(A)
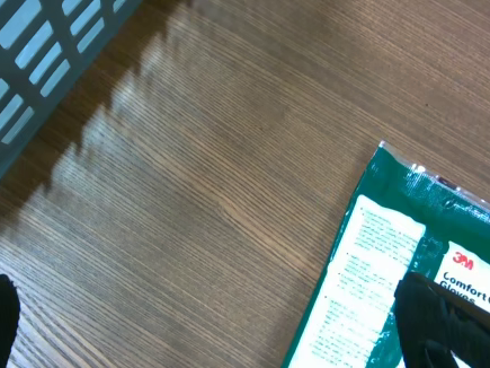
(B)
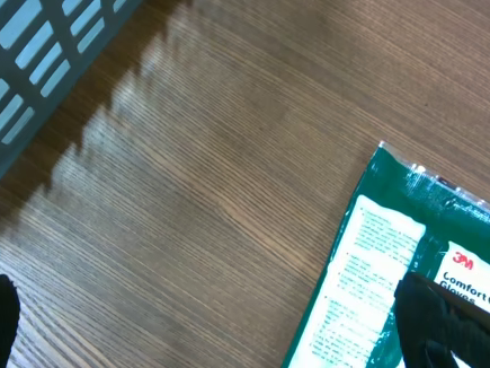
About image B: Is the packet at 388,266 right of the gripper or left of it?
right
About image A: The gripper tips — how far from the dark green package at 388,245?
around 0.211 metres
